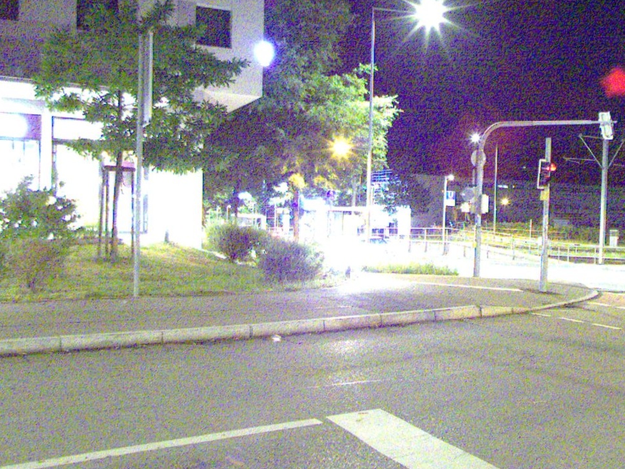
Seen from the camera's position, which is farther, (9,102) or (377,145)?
(377,145)

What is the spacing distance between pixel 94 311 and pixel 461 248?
3508 centimetres

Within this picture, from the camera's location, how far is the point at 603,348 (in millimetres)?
7620

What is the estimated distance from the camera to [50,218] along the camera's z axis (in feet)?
37.3

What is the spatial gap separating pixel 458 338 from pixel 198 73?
901cm

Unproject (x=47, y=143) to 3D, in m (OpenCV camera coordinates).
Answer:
(-7.97, -2.65, 19.83)

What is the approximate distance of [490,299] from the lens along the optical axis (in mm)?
11385

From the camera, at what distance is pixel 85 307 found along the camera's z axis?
837 centimetres

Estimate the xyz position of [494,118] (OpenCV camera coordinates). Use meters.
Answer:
(6.35, -3.88, 22.25)

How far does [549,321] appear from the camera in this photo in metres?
9.57

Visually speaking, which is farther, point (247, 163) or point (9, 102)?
point (247, 163)

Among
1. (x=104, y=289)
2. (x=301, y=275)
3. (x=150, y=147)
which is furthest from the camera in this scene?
(x=150, y=147)

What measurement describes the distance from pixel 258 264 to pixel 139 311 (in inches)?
171

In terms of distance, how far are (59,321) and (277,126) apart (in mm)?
23308

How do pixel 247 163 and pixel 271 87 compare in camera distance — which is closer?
pixel 271 87

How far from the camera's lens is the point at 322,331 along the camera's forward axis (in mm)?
8223

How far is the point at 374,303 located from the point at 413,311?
60 cm

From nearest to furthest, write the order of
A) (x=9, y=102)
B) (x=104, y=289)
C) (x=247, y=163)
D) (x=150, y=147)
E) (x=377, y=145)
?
(x=104, y=289) → (x=150, y=147) → (x=9, y=102) → (x=377, y=145) → (x=247, y=163)

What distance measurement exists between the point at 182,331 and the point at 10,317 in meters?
1.94

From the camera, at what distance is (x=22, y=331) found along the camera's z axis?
7011 mm

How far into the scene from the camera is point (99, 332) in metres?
7.17

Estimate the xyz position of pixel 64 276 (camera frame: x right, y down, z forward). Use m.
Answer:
(-4.24, 0.69, 11.28)

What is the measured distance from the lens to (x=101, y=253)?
1439 centimetres
